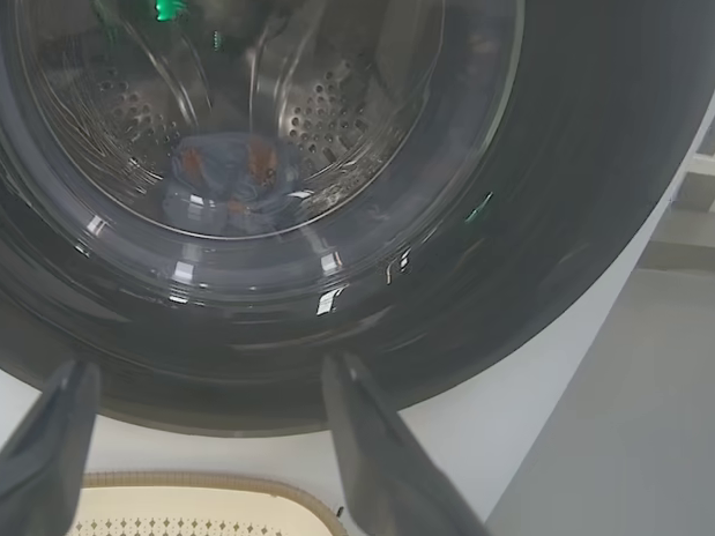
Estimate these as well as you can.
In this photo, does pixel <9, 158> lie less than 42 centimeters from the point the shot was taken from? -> yes
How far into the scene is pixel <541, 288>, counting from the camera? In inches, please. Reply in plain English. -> Pixel <541, 288> sits 14.4 inches from the camera.
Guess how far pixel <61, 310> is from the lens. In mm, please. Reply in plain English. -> The depth of pixel <61, 310> is 321 millimeters.
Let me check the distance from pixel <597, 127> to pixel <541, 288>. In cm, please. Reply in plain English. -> The segment joining pixel <597, 127> and pixel <541, 288> has a length of 9.6 centimeters.
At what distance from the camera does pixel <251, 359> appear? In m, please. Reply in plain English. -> Pixel <251, 359> has a depth from the camera of 0.365 meters.
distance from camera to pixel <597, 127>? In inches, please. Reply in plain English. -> The distance between the lens and pixel <597, 127> is 12.9 inches.
